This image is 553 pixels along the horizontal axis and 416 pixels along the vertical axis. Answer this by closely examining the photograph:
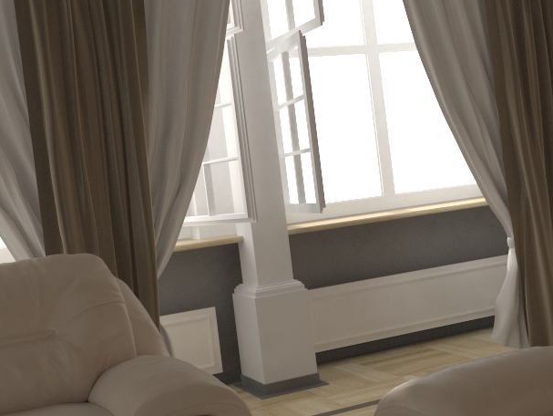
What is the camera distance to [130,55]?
11.1 ft

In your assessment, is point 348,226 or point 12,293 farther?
point 348,226

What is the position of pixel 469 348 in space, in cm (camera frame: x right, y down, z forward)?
(108, 79, 463)

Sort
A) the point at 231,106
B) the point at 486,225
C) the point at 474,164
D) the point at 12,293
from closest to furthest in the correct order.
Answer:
the point at 12,293 < the point at 231,106 < the point at 474,164 < the point at 486,225

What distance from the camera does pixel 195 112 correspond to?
3638 millimetres

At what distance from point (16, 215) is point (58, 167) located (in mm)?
288

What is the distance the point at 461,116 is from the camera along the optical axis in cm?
429

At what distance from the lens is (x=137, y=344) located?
107 inches

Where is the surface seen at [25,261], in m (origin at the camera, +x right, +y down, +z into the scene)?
(-0.87, 0.18, 2.74)

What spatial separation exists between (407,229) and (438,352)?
0.76 metres

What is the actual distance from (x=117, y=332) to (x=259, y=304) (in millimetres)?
1516

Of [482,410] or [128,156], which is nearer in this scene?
[482,410]

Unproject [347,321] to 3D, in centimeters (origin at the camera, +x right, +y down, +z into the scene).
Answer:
(40, 64, 462)

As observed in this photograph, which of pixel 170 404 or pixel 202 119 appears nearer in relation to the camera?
pixel 170 404

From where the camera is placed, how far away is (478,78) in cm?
427

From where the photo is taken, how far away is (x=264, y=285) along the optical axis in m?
4.13

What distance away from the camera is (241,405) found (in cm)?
220

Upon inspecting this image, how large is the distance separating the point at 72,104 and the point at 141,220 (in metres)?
0.56

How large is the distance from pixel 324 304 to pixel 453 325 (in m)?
0.97

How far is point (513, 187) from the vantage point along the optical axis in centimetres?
428

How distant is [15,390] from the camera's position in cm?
242

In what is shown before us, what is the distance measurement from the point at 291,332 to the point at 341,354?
0.69 m

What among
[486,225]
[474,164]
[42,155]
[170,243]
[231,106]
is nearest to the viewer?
[42,155]
